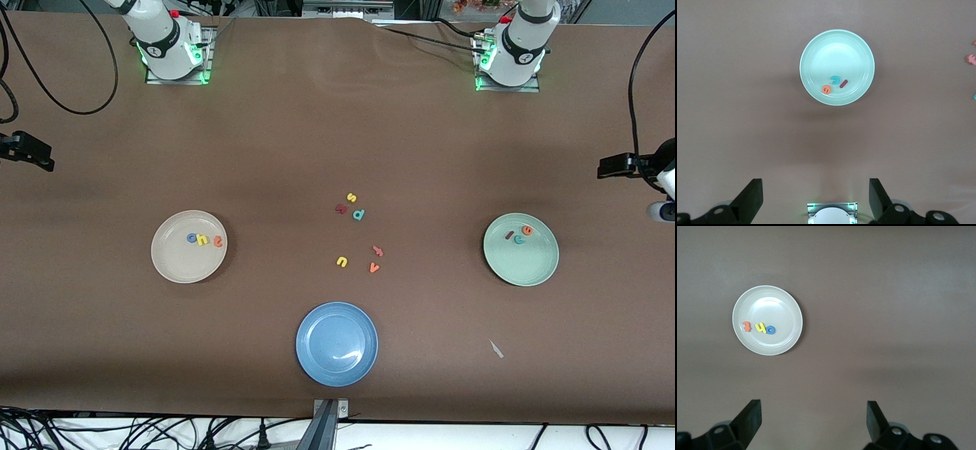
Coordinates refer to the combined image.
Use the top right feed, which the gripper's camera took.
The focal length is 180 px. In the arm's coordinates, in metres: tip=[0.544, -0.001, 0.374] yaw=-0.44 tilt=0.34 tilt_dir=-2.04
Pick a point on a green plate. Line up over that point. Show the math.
Green plate: at (817, 49)
Going straight down, the gripper lands at: (824, 81)
Offset right in the image ≈ -0.017 m
Offset up in the image ≈ 0.085 m
Image right, in the arm's axes = (cos(yaw), sin(yaw)) = (cos(-0.44), sin(-0.44)) = (0.905, -0.426)
Image up, in the arm's axes = (-sin(yaw), cos(yaw)) = (0.426, 0.905)
Move = offset right × image right + offset up × image up = -0.017 × (0.905, -0.426) + 0.085 × (0.426, 0.905) = (0.021, 0.084) m
Target = tip + move = (0.544, -0.001) + (0.021, 0.084) = (0.565, 0.083) m
Distance to move = √(0.021² + 0.084²) = 0.087 m
Lined up before the move (within 0.02 m)? 0.087 ≥ 0.02, so no
